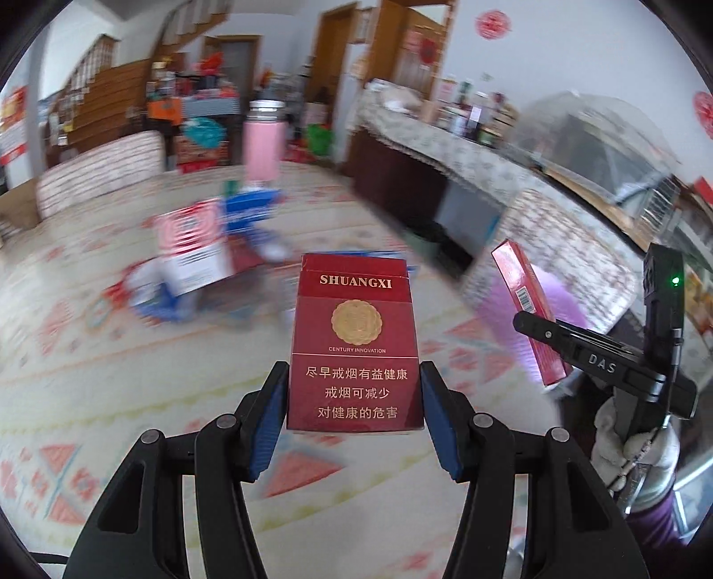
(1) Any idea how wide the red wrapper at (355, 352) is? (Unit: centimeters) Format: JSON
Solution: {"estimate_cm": 5.4}
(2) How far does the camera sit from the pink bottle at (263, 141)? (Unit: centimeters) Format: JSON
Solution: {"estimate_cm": 43.7}
